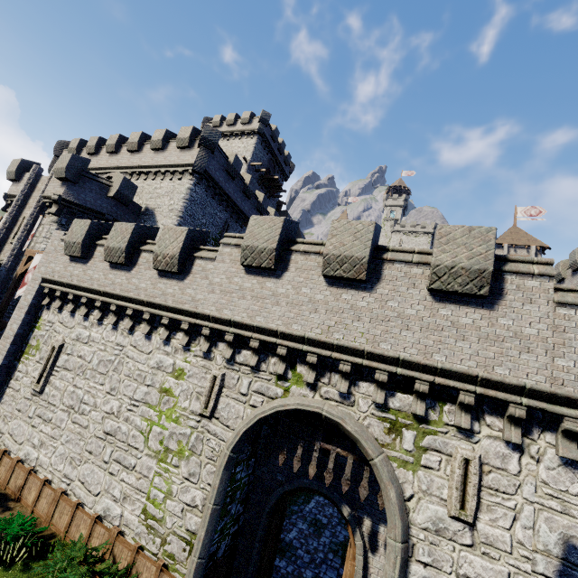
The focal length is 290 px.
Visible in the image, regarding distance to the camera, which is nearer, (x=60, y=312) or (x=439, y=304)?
(x=439, y=304)

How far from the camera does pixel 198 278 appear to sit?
1095 cm

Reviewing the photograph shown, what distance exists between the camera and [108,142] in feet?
89.9

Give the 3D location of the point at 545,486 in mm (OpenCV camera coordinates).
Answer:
(5606, 4321, 6328)

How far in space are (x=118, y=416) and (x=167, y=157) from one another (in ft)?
69.4

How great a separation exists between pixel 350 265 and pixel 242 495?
885cm

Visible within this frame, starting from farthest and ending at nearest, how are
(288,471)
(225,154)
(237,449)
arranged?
(225,154), (288,471), (237,449)

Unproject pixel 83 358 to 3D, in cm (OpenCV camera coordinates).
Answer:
(-883, 297, 1242)

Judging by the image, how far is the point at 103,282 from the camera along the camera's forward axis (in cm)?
1277

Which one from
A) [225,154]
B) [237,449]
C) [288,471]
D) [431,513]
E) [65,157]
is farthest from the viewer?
[225,154]

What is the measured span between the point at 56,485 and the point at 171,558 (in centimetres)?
574

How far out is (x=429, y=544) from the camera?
21.9 ft

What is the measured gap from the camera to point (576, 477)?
6203 millimetres

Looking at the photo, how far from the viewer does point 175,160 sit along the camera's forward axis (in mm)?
23812

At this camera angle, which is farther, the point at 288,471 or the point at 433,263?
the point at 288,471

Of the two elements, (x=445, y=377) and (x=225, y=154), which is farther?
(x=225, y=154)

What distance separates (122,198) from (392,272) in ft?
70.9

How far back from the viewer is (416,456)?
7262 millimetres

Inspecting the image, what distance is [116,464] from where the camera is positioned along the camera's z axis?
1022 centimetres

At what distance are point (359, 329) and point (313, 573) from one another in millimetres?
10571

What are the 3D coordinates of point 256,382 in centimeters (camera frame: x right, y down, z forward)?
(-107, 302, 934)

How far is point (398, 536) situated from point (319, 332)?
5099mm

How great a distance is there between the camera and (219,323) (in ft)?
33.0
